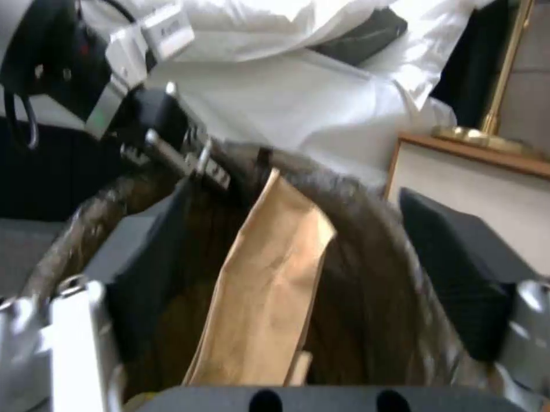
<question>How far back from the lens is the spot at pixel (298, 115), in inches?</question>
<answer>Close to 23.0 in.</answer>
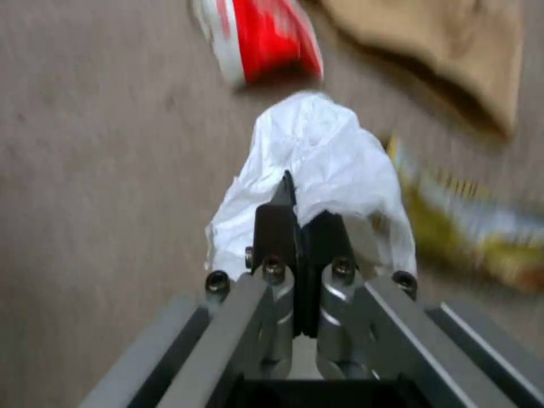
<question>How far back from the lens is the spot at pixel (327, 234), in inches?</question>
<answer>Close to 4.3 in.</answer>
